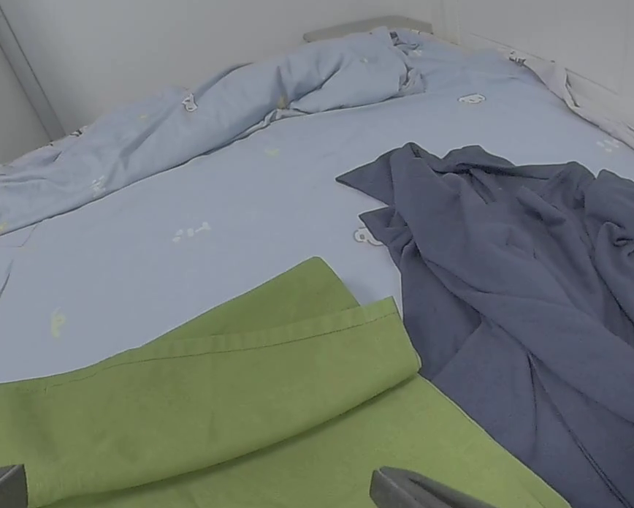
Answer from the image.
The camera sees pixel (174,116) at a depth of 65.6 centimeters.
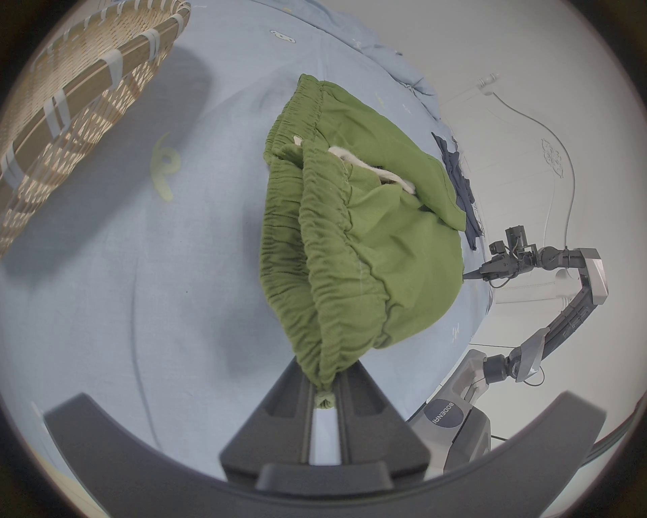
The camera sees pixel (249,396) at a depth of 9.4 centimeters.
